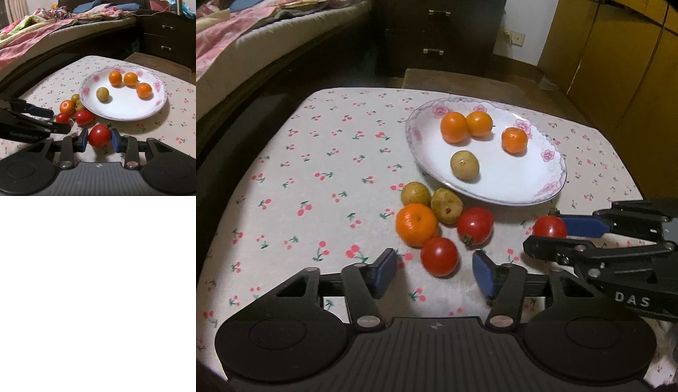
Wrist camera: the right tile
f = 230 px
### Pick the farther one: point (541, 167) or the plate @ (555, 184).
Point (541, 167).

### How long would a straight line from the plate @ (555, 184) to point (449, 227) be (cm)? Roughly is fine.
12 cm.

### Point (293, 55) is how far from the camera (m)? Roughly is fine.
0.27 m.

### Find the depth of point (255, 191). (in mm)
176 mm.

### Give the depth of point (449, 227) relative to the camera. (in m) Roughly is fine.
0.19 m.

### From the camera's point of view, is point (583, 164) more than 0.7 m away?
Nope.

